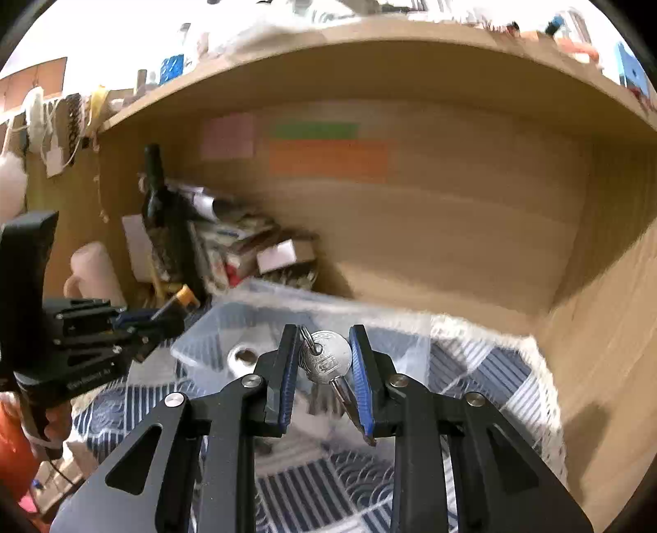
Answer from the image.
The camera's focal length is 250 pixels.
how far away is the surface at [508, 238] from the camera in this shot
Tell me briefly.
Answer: The depth of the surface at [508, 238] is 0.296m.
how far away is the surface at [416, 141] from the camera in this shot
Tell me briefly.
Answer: The depth of the surface at [416, 141] is 0.298m.
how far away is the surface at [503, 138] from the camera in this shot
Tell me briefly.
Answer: The depth of the surface at [503, 138] is 0.238m.
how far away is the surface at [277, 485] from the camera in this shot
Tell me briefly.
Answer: The depth of the surface at [277, 485] is 0.174m.
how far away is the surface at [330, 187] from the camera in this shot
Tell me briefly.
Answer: The depth of the surface at [330, 187] is 0.386m.
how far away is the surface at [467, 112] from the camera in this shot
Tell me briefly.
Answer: The depth of the surface at [467, 112] is 0.245m.
